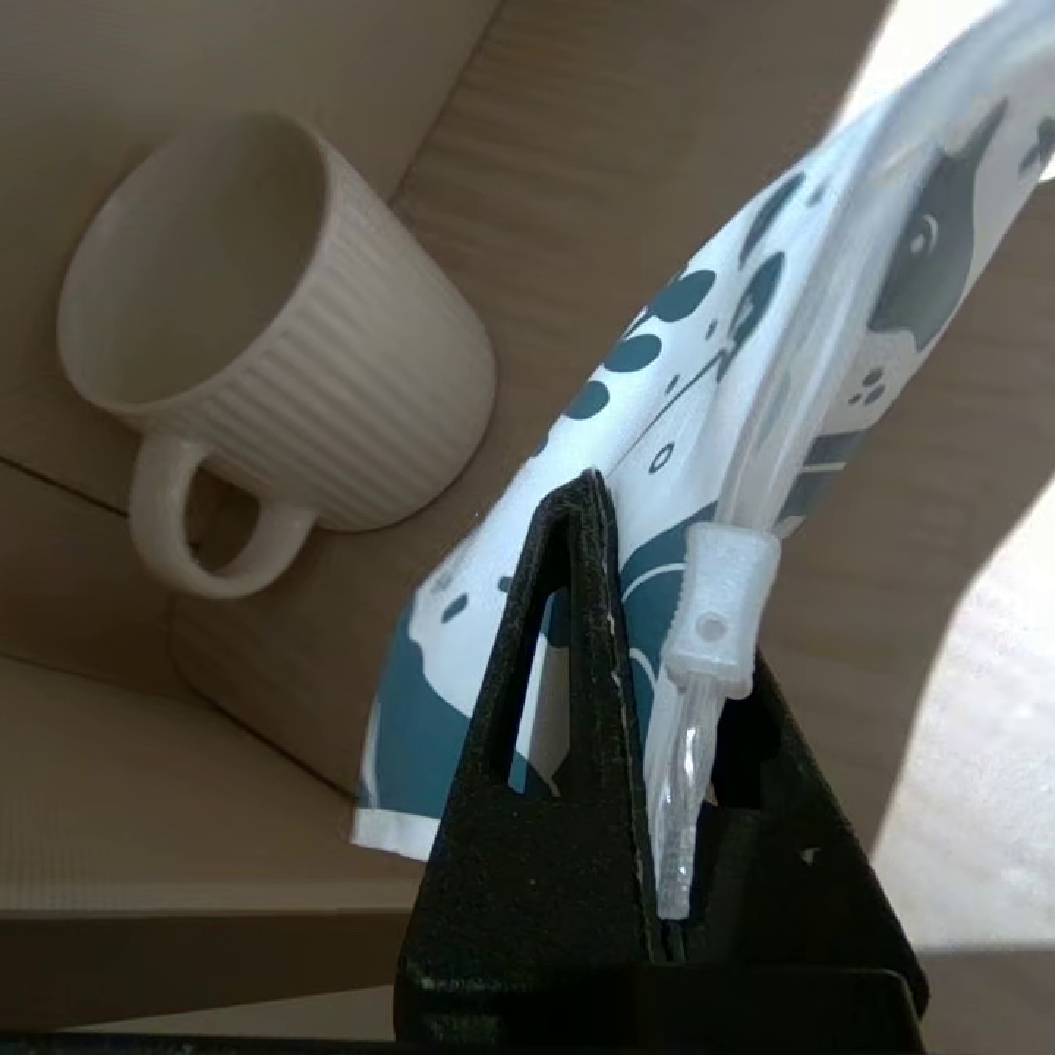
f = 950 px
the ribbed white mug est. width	9.3 centimetres.
